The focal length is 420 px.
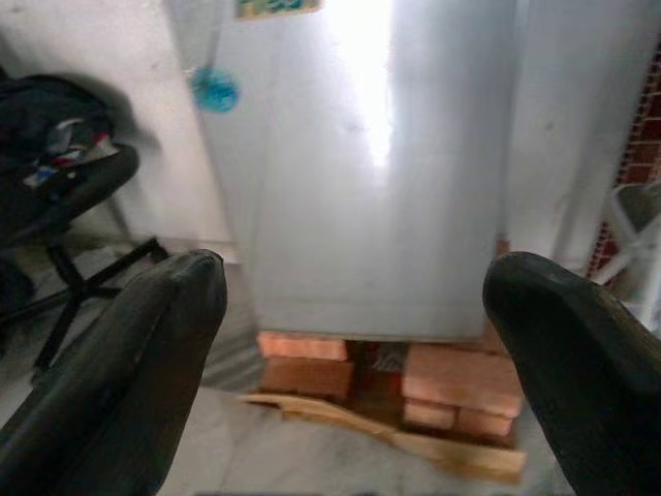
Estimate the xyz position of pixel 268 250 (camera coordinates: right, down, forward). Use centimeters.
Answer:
(-12.3, 0.4, 79.4)

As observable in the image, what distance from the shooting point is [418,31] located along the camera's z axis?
1.670ft

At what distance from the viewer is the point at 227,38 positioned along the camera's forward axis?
570mm

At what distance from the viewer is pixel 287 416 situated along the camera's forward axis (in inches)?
36.88

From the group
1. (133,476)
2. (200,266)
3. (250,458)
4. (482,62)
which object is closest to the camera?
(133,476)

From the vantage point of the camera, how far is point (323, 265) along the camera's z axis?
2.554 ft

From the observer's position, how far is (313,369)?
955 millimetres

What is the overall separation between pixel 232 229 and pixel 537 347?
730mm

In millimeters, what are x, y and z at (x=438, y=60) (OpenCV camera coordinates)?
(130, -233, 522)

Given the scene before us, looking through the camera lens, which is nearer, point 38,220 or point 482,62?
point 482,62

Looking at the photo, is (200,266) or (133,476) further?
(200,266)

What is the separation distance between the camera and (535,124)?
0.922 meters

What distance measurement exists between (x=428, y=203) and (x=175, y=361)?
599mm

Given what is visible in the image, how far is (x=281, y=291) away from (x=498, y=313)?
771 mm

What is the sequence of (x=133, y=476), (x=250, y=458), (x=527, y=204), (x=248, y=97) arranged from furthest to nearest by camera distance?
(x=527, y=204) > (x=250, y=458) > (x=248, y=97) > (x=133, y=476)

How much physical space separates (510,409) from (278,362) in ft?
1.649

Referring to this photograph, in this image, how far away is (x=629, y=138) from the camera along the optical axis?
0.885 meters

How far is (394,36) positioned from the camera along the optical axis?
0.518 meters

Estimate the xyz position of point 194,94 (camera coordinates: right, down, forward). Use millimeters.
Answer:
(-206, -228, 626)

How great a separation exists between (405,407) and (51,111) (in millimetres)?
1062

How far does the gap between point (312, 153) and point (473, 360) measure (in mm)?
486

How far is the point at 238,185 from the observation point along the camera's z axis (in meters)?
0.718

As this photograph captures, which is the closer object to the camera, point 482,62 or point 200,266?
point 200,266
